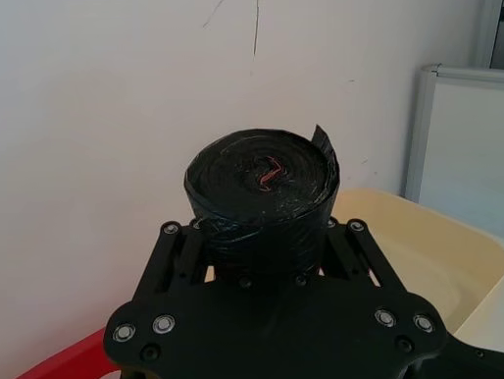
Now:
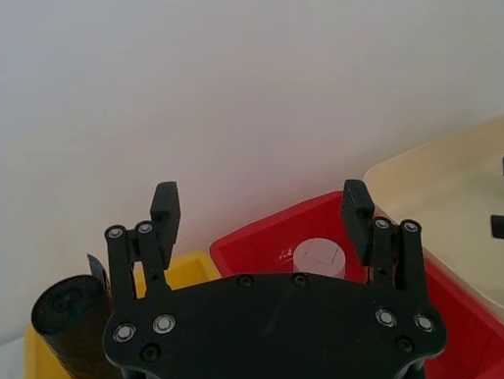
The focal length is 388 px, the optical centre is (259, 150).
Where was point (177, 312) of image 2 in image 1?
on the gripper
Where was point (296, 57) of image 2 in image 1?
[100, 163]
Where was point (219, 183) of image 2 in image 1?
[15, 309]
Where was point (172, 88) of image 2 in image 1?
out of view
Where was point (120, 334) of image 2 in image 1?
on the gripper
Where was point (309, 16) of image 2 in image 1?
[109, 122]
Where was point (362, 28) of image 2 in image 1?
[173, 130]
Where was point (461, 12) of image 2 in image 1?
[277, 109]
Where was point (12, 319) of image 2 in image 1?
out of view
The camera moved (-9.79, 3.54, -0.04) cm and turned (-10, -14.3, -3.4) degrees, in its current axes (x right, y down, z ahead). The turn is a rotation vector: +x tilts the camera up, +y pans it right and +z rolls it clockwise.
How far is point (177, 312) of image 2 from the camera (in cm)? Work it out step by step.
In image 1: it moves with the camera, so can't triangulate
Depth by eye ≈ 10.7 cm
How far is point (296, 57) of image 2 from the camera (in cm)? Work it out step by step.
In image 1: (100, 163)
Lens distortion: small
Without the rotation = (100, 163) rotated by (10, 14.3, 3.4) degrees = (205, 90)
Disparity in x = 205 - 296 = -91 px
Pixels from centre = 205 - 259 = -54 px
Depth = (focal length × move right - pixels from centre × move ahead) / disparity = (388 × (-9.79) - (-54) × (-0.04)) / (-91) = (-3798.52 - 2.16) / (-91) = -3800.68 / (-91) = 41.8 cm
